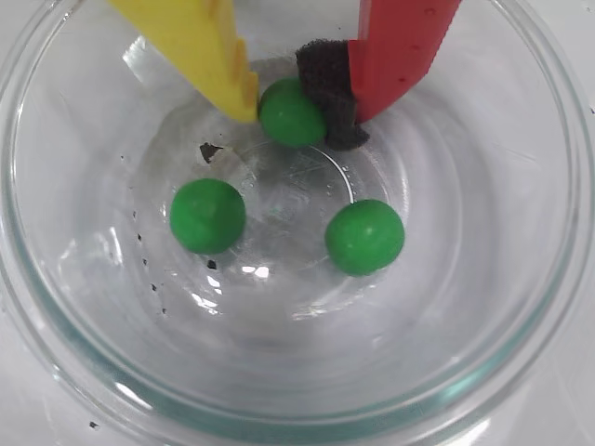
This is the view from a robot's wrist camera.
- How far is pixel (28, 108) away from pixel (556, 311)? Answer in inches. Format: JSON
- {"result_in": 10.9}
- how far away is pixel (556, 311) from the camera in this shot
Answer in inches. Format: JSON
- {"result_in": 4.0}
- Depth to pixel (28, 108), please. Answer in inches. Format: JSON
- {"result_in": 4.5}
